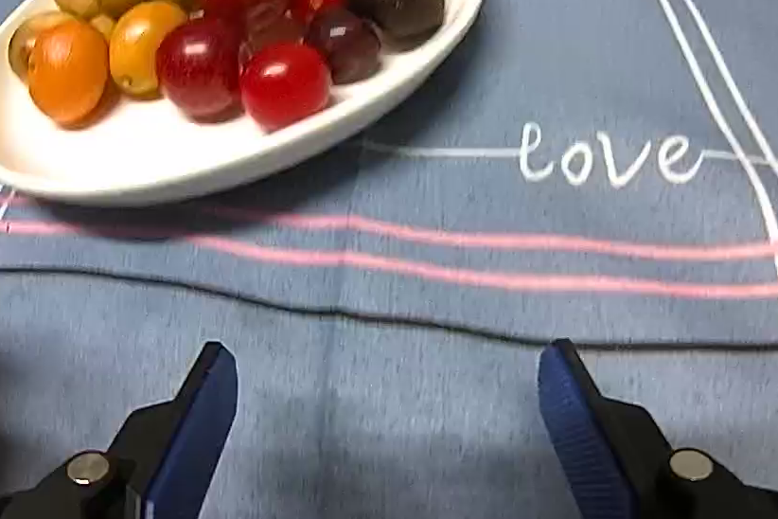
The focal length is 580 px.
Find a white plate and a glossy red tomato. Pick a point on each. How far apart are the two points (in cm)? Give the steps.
White plate: at (143, 155), depth ≈ 21.8 cm
Glossy red tomato: at (285, 82), depth ≈ 19.7 cm
Gap across the image ≈ 6.7 cm
Depth gap = 21.8 - 19.7 = 2.1 cm
Distance = √(gap across the image² + depth gap²) = √(6.7² + 2.1²) = 7.0 cm
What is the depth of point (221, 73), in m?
0.206
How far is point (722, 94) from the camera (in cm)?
20.5
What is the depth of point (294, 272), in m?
0.184
